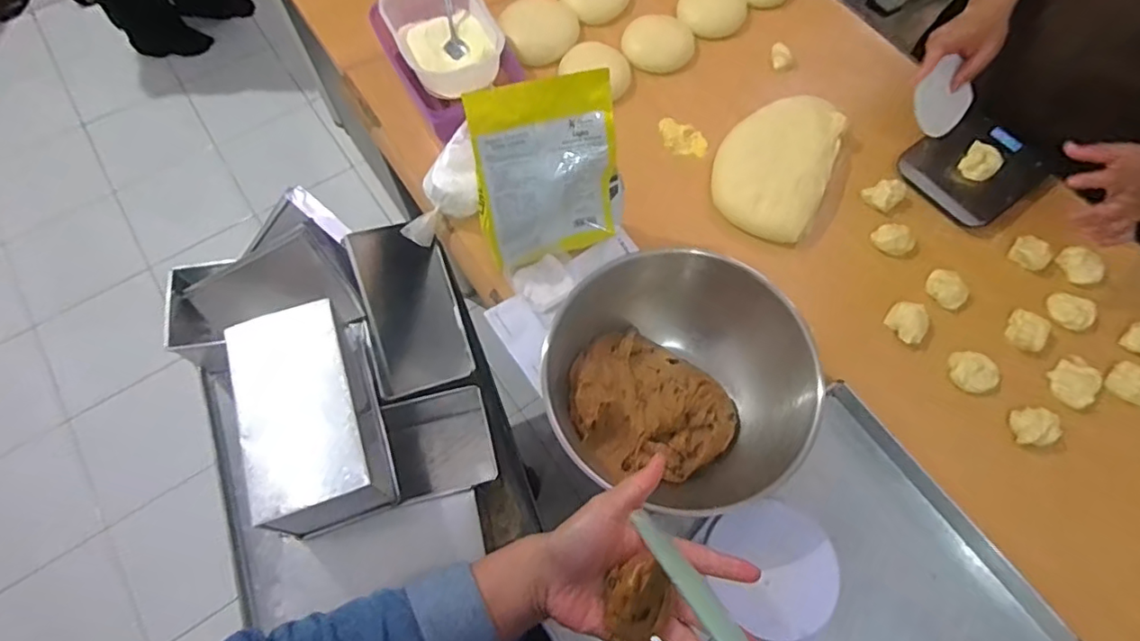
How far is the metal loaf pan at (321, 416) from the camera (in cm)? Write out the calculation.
Endpoints: (279, 310), (332, 526)
True span ≈ 27.6 cm
Span in the image = √((332 - 279)² + (526 - 310)²) = 222 px
Focal length ≈ 570 px
Distance = focal length · true span / span in the image = 570 · 27.6 / 222 = 70.9 cm
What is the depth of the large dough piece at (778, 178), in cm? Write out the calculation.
Endpoints: (805, 94), (749, 234)
True span ≈ 19.6 cm
Span in the image = √((805 - 749)² + (234 - 94)²) = 151 px
Distance = focal length · true span / span in the image = 570 · 19.6 / 151 = 74.0 cm
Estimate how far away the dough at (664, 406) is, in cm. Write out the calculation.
Endpoints: (569, 406), (735, 406)
True span ≈ 17.3 cm
Span in the image = 735 - 569 = 166 px
Distance = focal length · true span / span in the image = 570 · 17.3 / 166 = 59.4 cm
